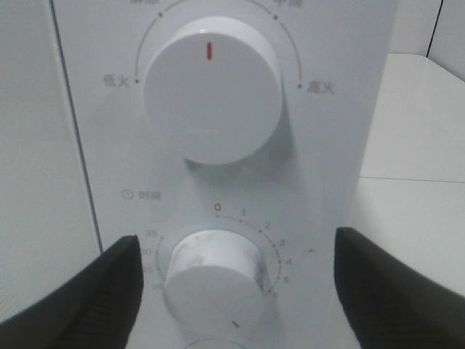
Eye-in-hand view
Would you say the power knob seen at (x=212, y=90) is less than 2.7 cm from the gripper's fingertips? No
